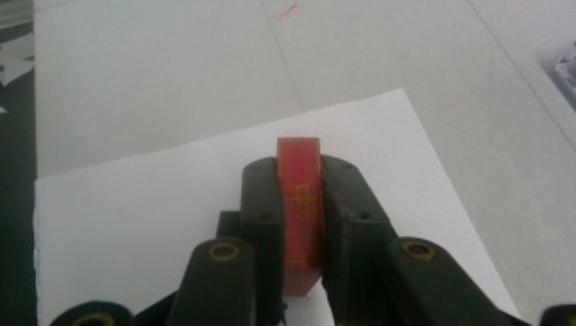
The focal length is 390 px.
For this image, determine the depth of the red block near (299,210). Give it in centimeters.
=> 9.2 cm.
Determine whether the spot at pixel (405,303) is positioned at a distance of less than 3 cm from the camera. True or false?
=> False.
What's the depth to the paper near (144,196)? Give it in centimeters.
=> 14.1 cm.
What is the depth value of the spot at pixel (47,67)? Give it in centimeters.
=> 16.7 cm.
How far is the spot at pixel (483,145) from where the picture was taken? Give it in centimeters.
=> 15.3 cm.
